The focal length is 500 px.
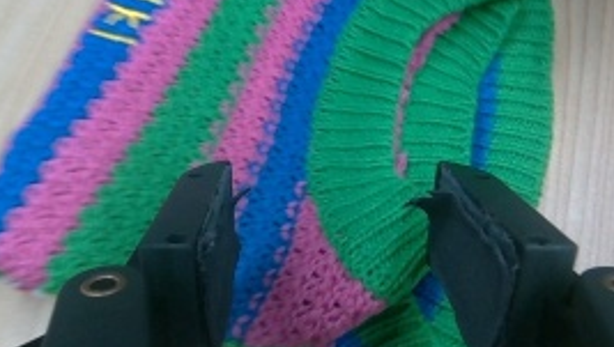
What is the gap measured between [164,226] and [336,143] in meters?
0.061

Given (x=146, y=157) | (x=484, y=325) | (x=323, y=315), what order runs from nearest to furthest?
(x=484, y=325) < (x=323, y=315) < (x=146, y=157)

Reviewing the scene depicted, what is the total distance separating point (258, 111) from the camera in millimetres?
146

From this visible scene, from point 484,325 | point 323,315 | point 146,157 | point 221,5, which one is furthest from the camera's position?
point 221,5

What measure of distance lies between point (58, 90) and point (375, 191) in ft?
0.351

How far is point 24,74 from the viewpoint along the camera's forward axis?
176mm

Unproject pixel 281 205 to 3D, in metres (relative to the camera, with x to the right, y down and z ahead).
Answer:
(-0.006, 0.008, 0.121)

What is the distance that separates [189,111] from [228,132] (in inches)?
0.61

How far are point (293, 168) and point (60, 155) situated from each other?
2.82 inches

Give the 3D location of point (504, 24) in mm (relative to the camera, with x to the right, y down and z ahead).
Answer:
(61, -46, 158)

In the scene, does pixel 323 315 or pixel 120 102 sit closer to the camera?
pixel 323 315

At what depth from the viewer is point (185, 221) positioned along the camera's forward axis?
0.081 m

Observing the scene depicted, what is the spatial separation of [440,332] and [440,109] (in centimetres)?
6.4

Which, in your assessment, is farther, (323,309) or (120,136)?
(120,136)

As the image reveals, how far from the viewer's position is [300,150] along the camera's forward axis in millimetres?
131

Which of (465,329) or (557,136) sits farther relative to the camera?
(557,136)

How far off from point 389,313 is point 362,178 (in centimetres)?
3.3

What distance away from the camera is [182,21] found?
0.166 m

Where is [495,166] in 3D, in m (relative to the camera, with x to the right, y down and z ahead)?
(0.052, -0.002, 0.139)

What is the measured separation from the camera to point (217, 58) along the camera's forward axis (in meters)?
0.158

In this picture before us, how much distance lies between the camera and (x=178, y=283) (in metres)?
0.074

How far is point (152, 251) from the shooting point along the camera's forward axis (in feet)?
0.241

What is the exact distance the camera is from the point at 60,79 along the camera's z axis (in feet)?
0.526
